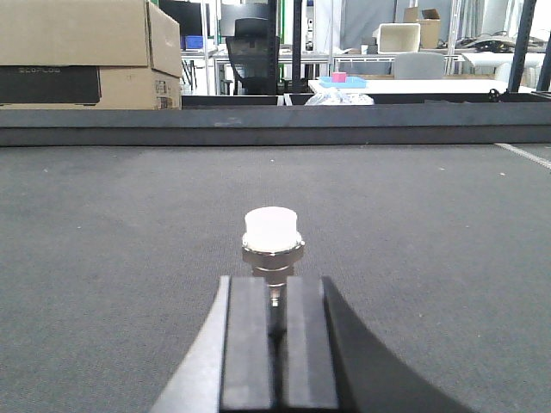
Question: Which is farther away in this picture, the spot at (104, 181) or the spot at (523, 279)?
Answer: The spot at (104, 181)

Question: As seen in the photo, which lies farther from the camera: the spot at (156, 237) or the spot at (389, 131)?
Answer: The spot at (389, 131)

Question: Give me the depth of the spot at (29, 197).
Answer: About 24.7 inches

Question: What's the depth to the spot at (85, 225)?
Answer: About 21.2 inches

